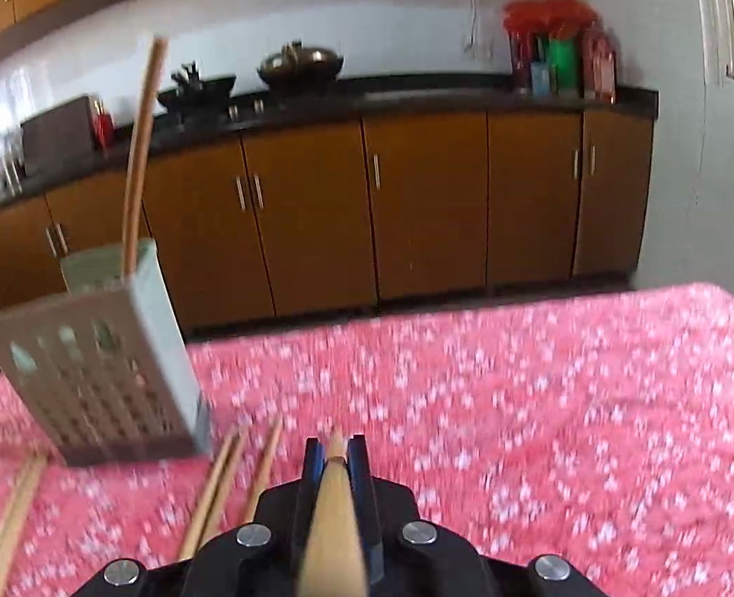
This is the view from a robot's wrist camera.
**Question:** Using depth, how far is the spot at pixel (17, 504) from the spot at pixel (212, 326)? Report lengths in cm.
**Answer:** 139.9

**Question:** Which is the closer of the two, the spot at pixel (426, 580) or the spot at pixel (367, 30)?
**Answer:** spot at pixel (426, 580)

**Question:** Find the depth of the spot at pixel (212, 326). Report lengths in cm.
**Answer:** 158.0

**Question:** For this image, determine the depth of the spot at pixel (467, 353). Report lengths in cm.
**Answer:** 36.4

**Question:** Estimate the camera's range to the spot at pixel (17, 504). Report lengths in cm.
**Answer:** 22.0

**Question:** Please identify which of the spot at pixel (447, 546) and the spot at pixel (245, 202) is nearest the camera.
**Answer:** spot at pixel (447, 546)

